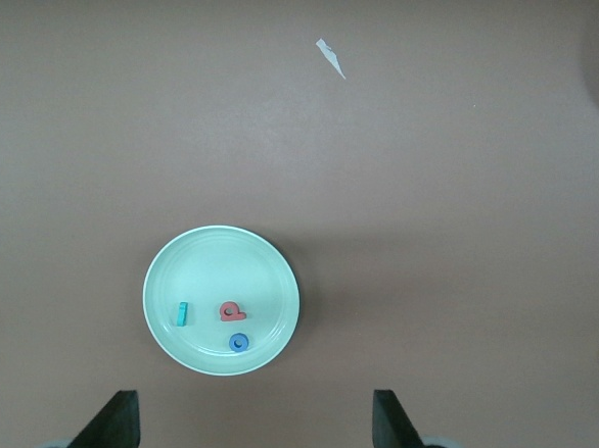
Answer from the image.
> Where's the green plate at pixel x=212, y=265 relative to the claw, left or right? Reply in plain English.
From the hand's current position, the green plate at pixel x=212, y=265 is to the left.
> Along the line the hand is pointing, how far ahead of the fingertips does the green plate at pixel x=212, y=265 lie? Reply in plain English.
The axial distance from the jaws to the green plate at pixel x=212, y=265 is 13.8 in.
